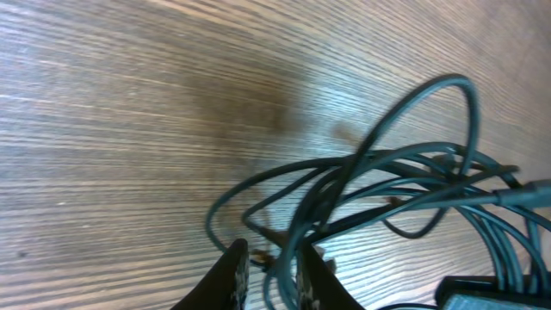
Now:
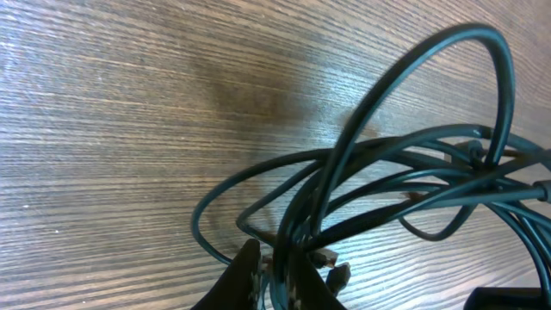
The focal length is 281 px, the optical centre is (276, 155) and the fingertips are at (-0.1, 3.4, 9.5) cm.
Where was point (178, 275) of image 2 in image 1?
[186, 268]
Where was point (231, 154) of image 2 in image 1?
[237, 161]
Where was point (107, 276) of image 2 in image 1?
[124, 268]
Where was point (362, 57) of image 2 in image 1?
[354, 78]
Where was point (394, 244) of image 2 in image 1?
[376, 244]
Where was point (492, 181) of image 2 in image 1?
[461, 188]
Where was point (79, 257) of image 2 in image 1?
[102, 249]
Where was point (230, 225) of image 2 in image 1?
[234, 223]
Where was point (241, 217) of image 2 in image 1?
[243, 217]
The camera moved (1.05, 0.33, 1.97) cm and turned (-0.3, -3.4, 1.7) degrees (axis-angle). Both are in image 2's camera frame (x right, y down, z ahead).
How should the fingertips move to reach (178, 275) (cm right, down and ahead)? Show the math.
In image 1: (186, 268)
Lens distortion: small
With the camera's turn undone = (186, 268) rotated by (0.3, 3.4, -1.7) degrees = (208, 267)
Parallax in x = 208 - 178 = 30 px
Pixels from centre = 208 - 276 = -68 px
Depth = (focal length * move right - pixels from centre * move ahead) / parallax = (281 * 1.05 - (-68) * 1.97) / 30 = (295.05 - (-133.96)) / 30 = 429.01 / 30 = 14.3 cm
Right of the camera = (x - centre x) * depth / focal length = (178 - 276) * 14.3 / 281 = -5.0 cm
Down from the camera = (y - centre y) * depth / focal length = (275 - 155) * 14.3 / 281 = 6.1 cm
From the fingertips = (right, down, depth) - fingertips = (-5.0, 6.1, 14.3) - (-0.1, 3.4, 9.5) = (-4.9, 2.7, 4.8) cm
Would closing now pinch that exact spot? no
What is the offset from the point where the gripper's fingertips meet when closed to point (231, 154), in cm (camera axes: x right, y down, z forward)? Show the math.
In image 1: (237, 161)
Lens distortion: small
With the camera's turn undone = (237, 161) rotated by (0.3, 3.4, -1.7) degrees = (254, 160)
Parallax in x = 254 - 231 = 23 px
Pixels from centre = 254 - 276 = -22 px
Depth = (focal length * move right - pixels from centre * move ahead) / parallax = (281 * 1.05 - (-22) * 1.97) / 23 = (295.05 - (-43.34)) / 23 = 338.39 / 23 = 14.7 cm
Right of the camera = (x - centre x) * depth / focal length = (231 - 276) * 14.7 / 281 = -2.4 cm
Down from the camera = (y - centre y) * depth / focal length = (154 - 155) * 14.7 / 281 = -0.1 cm
From the fingertips = (right, down, depth) - fingertips = (-2.4, -0.1, 14.7) - (-0.1, 3.4, 9.5) = (-2.3, -3.5, 5.2) cm
Would closing now pinch that exact spot? no
